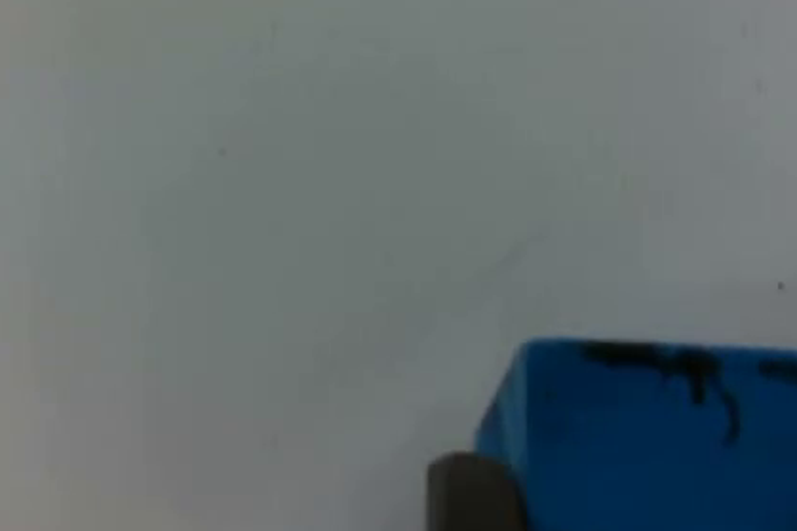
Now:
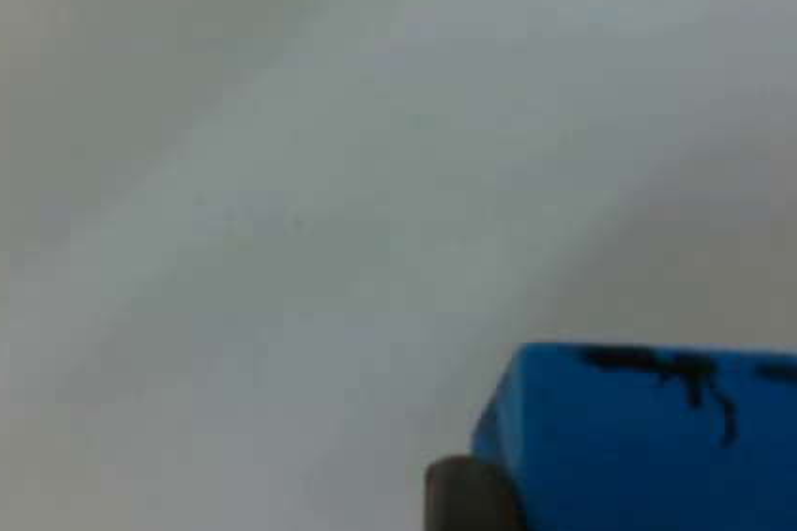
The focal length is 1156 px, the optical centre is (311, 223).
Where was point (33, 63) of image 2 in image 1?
[427, 0]
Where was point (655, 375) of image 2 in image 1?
on the gripper
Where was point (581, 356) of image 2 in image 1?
on the gripper
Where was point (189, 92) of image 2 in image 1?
[708, 72]
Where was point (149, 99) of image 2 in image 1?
[637, 79]
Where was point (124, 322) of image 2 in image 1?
hidden
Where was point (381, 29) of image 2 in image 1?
out of view
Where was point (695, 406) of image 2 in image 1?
on the gripper
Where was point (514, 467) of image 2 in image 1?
on the gripper
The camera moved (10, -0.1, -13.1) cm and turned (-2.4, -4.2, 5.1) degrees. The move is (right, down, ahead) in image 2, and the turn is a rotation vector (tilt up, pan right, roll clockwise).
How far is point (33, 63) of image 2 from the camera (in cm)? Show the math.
Match in image 1: (427, 0)
Lens distortion: small
With the camera's turn undone = (427, 0) rotated by (2.4, 4.2, -5.1) degrees = (492, -66)
Disparity in x = 492 - 33 = 459 px
Pixels from centre = 492 - 311 = 181 px
Depth = (focal length * move right - pixels from centre * move ahead) / disparity = (1156 * 10 - 181 * (-13.1)) / 459 = (11560 - (-2371.1)) / 459 = 13931.1 / 459 = 30.4 cm
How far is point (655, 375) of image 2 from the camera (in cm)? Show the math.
Match in image 1: it moves with the camera, so can't triangulate
Depth: about 11.0 cm
